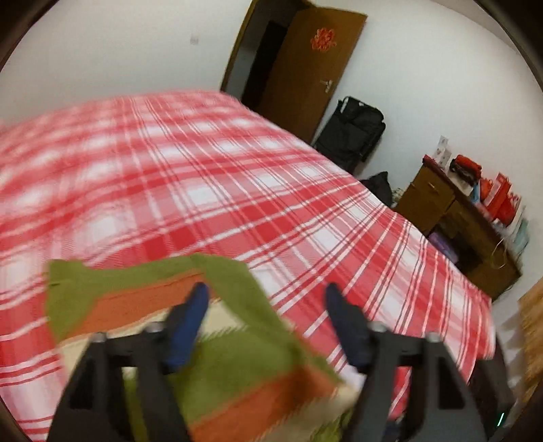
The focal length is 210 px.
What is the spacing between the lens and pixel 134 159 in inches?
13.45

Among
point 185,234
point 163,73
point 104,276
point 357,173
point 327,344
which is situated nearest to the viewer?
point 104,276

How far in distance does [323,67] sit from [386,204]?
5.139 ft

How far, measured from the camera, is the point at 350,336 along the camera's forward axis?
0.072m

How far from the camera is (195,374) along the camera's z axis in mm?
137

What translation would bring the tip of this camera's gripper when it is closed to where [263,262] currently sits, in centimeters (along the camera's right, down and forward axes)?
(-0.2, 0.6, 14.2)

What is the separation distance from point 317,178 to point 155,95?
947mm

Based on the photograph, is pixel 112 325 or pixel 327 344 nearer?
pixel 112 325

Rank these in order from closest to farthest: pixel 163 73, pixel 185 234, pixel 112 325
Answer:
pixel 112 325
pixel 185 234
pixel 163 73

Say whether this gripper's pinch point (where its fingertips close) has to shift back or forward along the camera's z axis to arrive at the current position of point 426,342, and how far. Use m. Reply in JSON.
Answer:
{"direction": "back", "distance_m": 0.074}

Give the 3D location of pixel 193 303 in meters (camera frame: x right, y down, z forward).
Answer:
(-0.033, 0.033, 0.087)

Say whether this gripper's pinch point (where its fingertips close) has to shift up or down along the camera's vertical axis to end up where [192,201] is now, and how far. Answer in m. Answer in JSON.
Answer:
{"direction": "up", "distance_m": 0.082}

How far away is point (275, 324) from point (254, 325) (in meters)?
0.022

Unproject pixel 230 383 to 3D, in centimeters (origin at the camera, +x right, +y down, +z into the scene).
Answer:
(-2.9, 12.8, 14.0)

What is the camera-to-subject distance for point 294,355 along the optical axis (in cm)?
17.3

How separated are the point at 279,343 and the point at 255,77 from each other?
404.3cm

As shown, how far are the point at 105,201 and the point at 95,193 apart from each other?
0.037 meters

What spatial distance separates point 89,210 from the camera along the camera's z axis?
226 mm

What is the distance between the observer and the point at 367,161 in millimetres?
1758

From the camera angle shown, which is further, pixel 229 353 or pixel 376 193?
pixel 376 193

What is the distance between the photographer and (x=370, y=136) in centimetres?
155.1

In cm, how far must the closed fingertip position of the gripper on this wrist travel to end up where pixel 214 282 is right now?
9.6

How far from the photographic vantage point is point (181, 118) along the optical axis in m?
0.581

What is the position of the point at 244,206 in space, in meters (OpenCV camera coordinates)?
(-0.034, -0.042, 0.341)

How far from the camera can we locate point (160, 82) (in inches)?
50.24

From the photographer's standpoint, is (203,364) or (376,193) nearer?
(203,364)

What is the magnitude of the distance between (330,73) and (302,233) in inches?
84.93
